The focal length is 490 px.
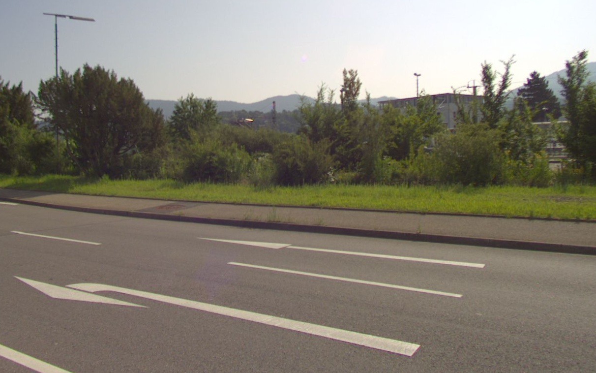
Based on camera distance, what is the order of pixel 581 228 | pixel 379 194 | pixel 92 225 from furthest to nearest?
1. pixel 379 194
2. pixel 92 225
3. pixel 581 228

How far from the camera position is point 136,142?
82.4ft

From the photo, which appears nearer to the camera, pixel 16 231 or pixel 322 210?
pixel 16 231

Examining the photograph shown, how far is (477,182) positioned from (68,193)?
49.3 ft

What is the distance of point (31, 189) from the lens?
865 inches

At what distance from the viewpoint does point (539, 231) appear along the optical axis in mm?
9043

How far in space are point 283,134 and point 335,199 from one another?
10828 millimetres

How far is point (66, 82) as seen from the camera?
22982mm

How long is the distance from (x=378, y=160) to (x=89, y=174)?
570 inches

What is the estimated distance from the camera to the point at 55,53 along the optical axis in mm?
29024

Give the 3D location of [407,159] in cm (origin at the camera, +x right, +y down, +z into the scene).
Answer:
(426, -109, 2023)

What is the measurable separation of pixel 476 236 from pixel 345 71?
1317 cm

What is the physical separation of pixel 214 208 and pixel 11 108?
27.4 meters

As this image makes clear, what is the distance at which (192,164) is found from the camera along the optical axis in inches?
747

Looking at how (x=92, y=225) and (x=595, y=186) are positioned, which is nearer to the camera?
(x=92, y=225)

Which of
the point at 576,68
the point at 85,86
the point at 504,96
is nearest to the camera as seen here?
the point at 576,68

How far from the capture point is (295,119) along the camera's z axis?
1996 centimetres

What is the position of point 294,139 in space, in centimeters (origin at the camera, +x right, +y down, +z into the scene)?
(-19, -197, 2121)

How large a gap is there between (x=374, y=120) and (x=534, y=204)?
719 cm

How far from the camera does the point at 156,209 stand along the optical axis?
13718 millimetres

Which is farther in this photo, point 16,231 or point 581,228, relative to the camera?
point 16,231

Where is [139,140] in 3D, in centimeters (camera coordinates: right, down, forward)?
(-760, -209, 2269)

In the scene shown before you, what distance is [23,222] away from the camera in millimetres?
12234
